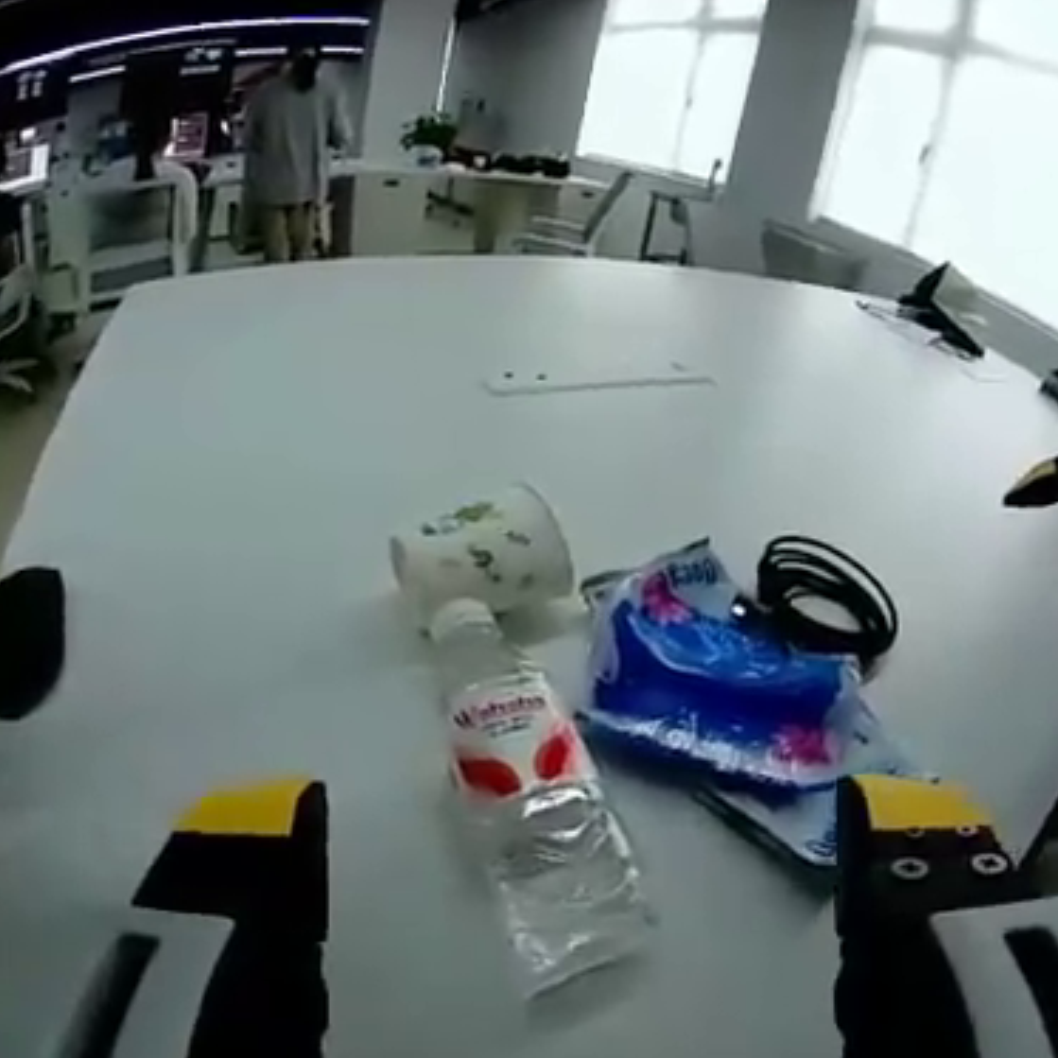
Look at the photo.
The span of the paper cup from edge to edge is 2.3 in.
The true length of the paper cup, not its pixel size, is 3.4 in.
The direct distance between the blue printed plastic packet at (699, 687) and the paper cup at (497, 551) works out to 4.8 in.
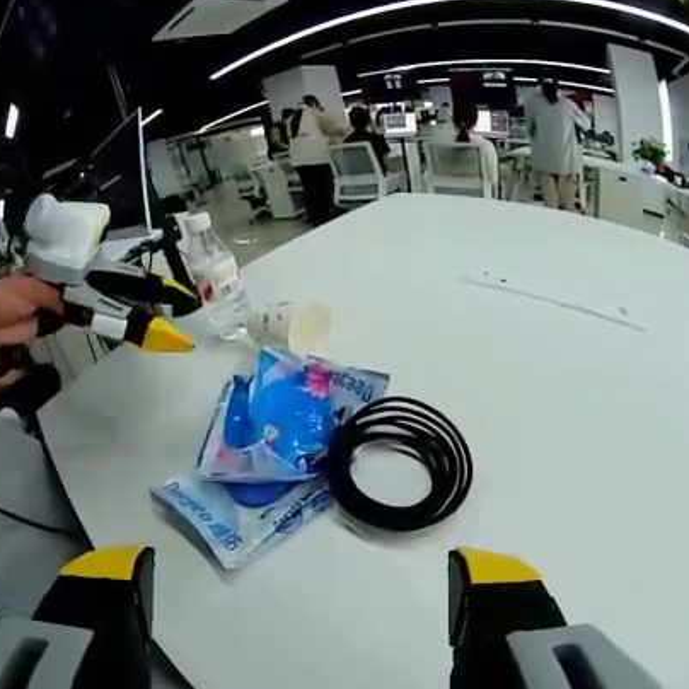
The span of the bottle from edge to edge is 2.3 in.
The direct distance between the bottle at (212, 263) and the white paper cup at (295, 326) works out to 5.6 in.
